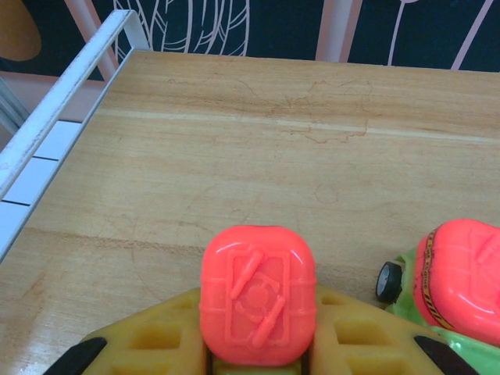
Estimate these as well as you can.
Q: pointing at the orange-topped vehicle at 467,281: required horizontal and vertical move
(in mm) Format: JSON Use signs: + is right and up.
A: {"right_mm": 50, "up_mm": 20}
